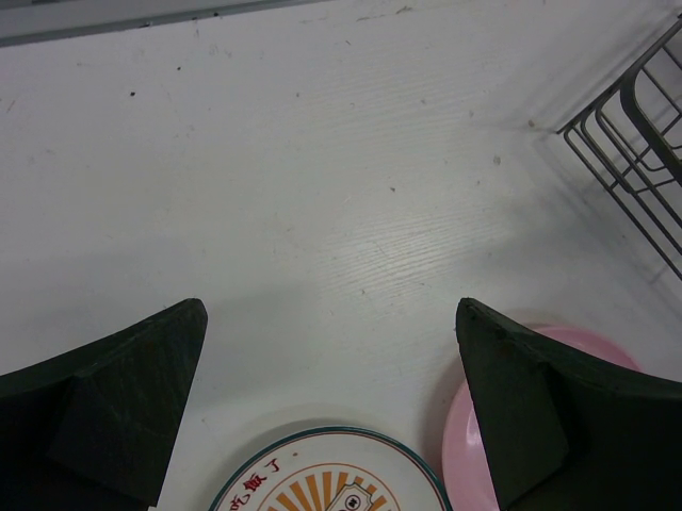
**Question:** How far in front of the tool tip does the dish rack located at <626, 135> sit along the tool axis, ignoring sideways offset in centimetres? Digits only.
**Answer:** 23.9

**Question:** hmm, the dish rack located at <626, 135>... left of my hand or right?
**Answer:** right

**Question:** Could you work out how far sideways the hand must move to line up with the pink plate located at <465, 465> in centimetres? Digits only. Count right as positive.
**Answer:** 10.4

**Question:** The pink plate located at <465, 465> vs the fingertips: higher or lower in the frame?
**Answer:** lower

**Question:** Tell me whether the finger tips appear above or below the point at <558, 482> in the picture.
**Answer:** above

